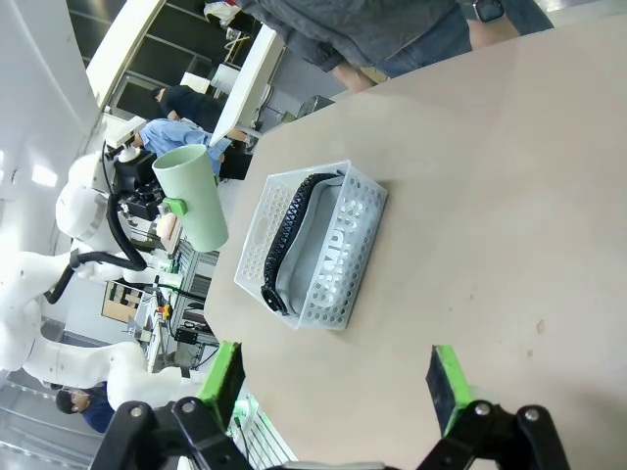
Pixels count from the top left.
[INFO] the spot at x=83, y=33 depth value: 135.2 inches
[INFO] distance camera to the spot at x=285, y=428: 21.2 inches
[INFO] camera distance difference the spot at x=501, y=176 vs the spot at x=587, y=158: 3.4 inches
